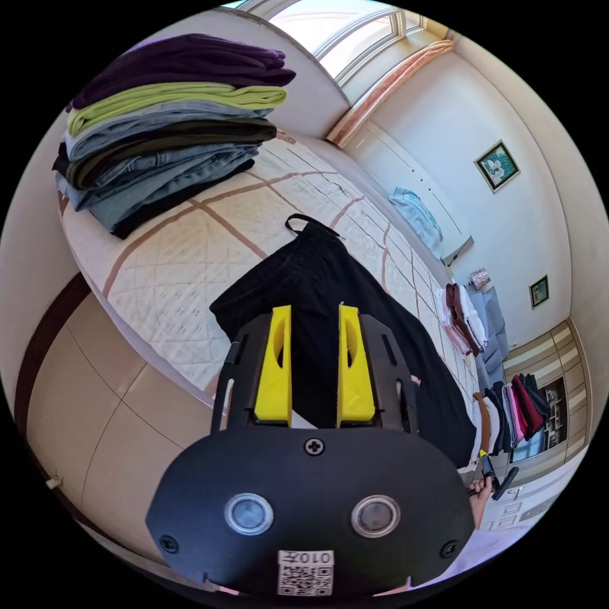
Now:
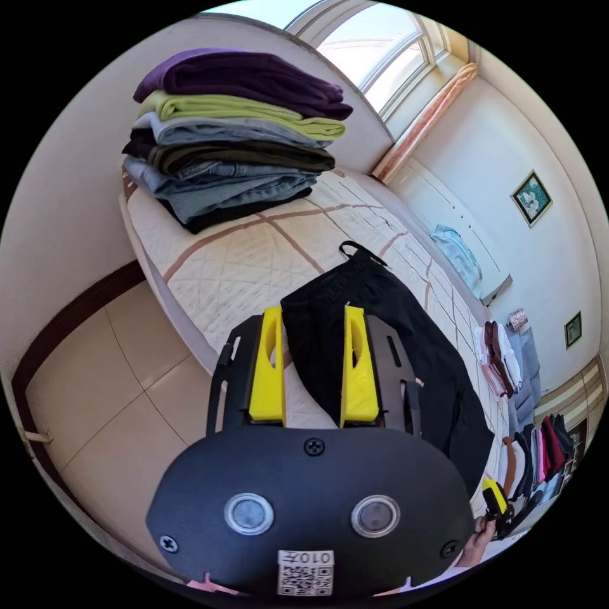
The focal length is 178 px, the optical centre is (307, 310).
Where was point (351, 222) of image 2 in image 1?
[299, 193]
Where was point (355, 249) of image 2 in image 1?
[305, 222]
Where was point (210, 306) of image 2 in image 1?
[149, 317]
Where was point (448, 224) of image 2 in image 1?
[407, 187]
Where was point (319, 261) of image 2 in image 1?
[260, 244]
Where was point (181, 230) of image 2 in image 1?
[111, 238]
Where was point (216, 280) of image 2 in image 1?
[150, 287]
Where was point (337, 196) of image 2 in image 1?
[284, 165]
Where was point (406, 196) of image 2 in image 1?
[363, 159]
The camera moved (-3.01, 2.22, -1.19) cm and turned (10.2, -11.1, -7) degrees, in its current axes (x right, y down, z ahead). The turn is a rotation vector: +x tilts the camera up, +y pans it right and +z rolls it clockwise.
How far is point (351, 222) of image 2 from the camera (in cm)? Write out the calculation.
Match in image 1: (299, 193)
Lens distortion: too large to triangulate
Depth ≈ 45.9 cm
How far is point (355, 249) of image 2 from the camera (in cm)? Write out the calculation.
Match in image 1: (305, 222)
Lens distortion: too large to triangulate
Depth ≈ 36.6 cm
